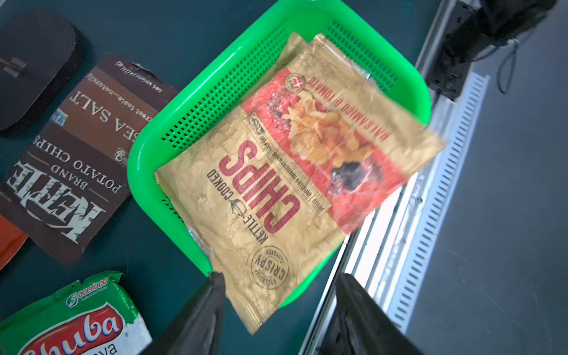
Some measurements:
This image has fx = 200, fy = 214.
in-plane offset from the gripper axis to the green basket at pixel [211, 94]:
0.094 metres to the left / 0.054 metres up
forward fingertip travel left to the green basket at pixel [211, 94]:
0.227 metres
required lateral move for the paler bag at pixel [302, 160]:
right
